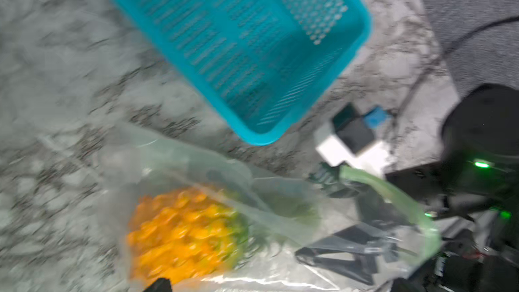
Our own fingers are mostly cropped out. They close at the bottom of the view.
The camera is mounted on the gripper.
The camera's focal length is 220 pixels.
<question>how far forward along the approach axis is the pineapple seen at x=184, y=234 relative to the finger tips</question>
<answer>Roughly 112 millimetres.</answer>
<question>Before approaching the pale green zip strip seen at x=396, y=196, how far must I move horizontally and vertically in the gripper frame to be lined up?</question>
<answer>Right: 100 millimetres, then down: 21 millimetres.</answer>
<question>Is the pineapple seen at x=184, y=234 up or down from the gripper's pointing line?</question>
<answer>Down.</answer>
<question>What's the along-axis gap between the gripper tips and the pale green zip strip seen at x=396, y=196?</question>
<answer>Roughly 92 millimetres.</answer>
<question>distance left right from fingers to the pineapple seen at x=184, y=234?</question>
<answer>Left: 94 millimetres.</answer>
